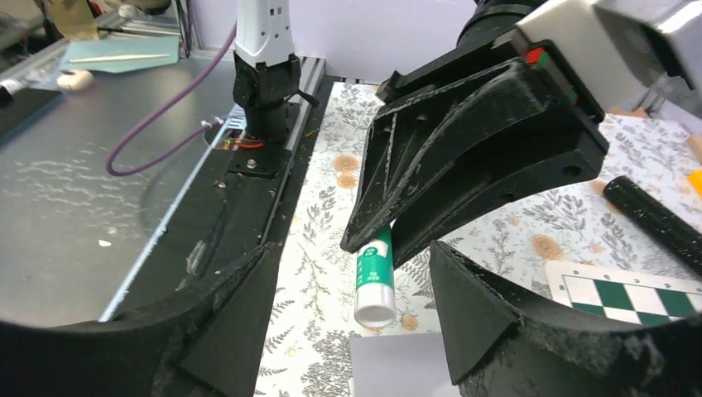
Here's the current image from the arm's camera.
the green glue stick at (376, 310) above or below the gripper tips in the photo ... Below.
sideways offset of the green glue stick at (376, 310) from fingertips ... 11 millimetres right.
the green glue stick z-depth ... 164 millimetres.
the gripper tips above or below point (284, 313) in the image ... Above.
